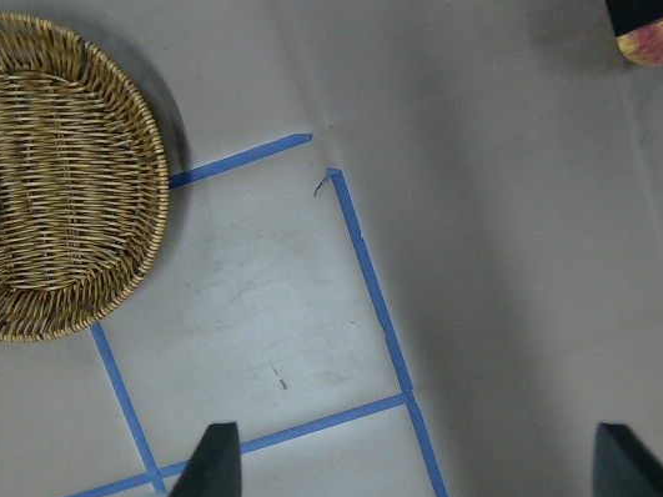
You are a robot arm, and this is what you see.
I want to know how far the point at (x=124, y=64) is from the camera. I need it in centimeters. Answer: About 47.0 centimeters.
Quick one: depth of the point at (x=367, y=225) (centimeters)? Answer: 48.1 centimeters, roughly.
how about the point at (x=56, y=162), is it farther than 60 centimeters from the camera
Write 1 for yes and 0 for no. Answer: 0
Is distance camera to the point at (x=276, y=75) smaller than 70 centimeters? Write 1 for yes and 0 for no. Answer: 1
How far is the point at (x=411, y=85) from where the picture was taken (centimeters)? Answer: 45.9 centimeters.
